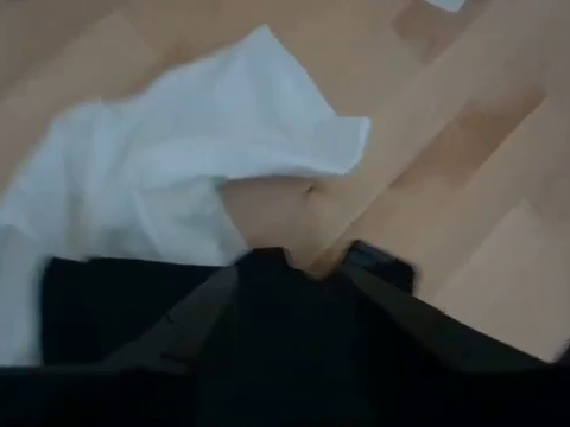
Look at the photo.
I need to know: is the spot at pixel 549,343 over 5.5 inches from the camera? Yep
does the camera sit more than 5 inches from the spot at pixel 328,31 Yep
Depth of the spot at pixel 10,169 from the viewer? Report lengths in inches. 8.6
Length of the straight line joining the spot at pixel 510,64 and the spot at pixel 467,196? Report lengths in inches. 4.2
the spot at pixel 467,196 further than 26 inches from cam Nope
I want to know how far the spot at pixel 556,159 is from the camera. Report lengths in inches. 12.6
